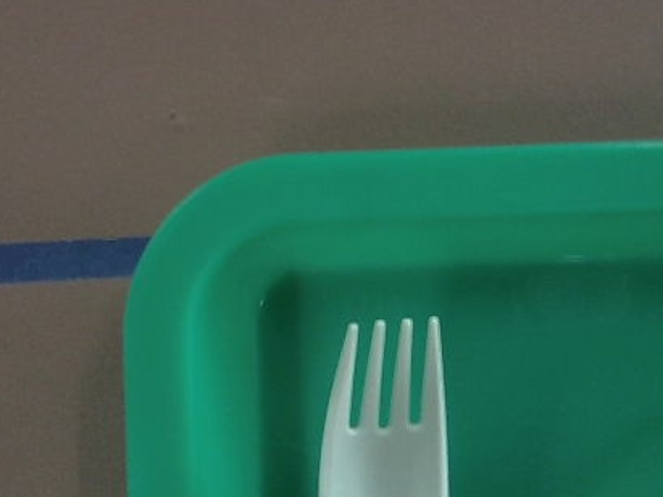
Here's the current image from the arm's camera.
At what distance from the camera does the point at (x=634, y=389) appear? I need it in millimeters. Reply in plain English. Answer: The point at (x=634, y=389) appears at a camera distance of 182 millimeters.
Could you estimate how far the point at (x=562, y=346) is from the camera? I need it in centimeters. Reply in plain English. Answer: The camera sees the point at (x=562, y=346) at a depth of 18.2 centimeters.
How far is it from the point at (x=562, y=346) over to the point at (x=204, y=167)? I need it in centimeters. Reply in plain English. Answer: In the real scene, the point at (x=562, y=346) and the point at (x=204, y=167) are separated by 9.9 centimeters, point to point.
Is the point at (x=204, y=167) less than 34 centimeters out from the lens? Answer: yes
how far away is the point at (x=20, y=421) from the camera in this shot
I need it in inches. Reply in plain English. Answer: The distance between the lens and the point at (x=20, y=421) is 7.3 inches.
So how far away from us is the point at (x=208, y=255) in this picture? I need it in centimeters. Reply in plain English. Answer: The point at (x=208, y=255) sits 15.3 centimeters from the camera.
